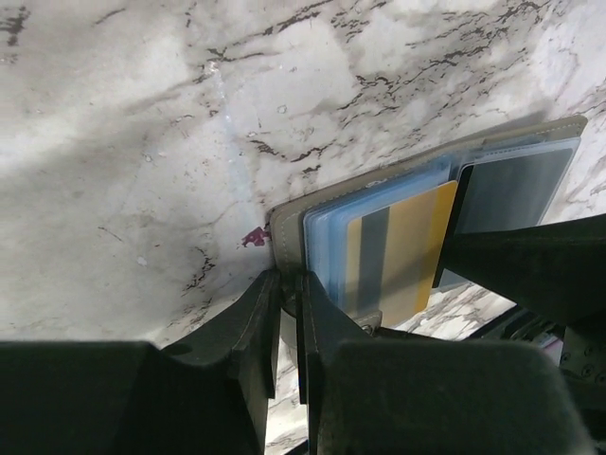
Straight-line distance, the surface at (582,236) to the surface at (490,187): 4.3 centimetres.
When the surface at (490,187) and the surface at (106,23) are compared by distance to the camera, the closer is the surface at (106,23).
The estimated depth of the surface at (527,189) from the camera is 18.3 centimetres.
The surface at (17,205) has a depth from the camera of 9.1 centimetres.
The camera is separated from the surface at (582,236) by 14.3 centimetres.
